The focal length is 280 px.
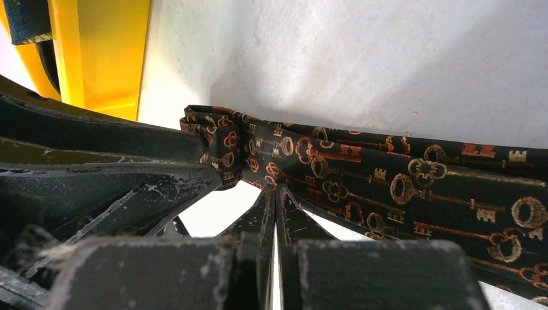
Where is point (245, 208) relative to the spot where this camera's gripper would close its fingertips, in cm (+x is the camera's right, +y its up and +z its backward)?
(-2.1, -2.0, -4.5)

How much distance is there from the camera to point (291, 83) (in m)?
0.136

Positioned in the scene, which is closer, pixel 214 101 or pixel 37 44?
pixel 214 101

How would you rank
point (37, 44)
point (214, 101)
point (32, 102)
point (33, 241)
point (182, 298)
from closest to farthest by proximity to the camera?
point (182, 298) < point (33, 241) < point (32, 102) < point (214, 101) < point (37, 44)

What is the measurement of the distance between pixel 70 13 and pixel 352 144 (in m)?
0.177

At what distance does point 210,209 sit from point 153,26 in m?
0.150

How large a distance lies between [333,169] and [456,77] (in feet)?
0.179

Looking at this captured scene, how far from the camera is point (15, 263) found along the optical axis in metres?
0.098

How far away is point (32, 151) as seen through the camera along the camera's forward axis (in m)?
0.095

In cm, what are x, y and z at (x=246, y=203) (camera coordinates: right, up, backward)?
(-2.1, -3.4, -19.3)

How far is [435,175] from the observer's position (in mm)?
92

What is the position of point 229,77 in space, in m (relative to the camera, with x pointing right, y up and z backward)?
(-0.028, 0.047, -0.166)

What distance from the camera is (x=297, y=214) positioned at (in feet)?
0.325

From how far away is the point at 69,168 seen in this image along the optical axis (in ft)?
0.311

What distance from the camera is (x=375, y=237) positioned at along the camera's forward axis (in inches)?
4.35

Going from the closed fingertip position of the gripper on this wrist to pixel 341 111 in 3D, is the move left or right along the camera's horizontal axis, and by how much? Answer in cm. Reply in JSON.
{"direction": "right", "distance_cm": 2.9}

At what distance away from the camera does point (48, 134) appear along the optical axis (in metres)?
0.131

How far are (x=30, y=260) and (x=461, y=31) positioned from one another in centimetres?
16.8

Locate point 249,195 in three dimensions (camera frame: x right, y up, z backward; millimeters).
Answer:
(-18, -27, -187)

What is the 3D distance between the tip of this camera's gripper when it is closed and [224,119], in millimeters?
47

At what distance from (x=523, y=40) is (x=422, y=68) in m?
0.026

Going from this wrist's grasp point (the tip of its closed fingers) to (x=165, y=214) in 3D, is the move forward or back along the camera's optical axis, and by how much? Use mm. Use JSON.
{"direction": "back", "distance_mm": 23}

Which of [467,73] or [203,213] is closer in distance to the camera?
[467,73]

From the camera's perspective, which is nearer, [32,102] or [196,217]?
[32,102]

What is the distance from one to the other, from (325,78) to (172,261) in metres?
0.106

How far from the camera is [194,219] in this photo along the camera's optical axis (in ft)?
0.849

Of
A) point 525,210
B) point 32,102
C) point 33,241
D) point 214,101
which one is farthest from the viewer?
point 214,101
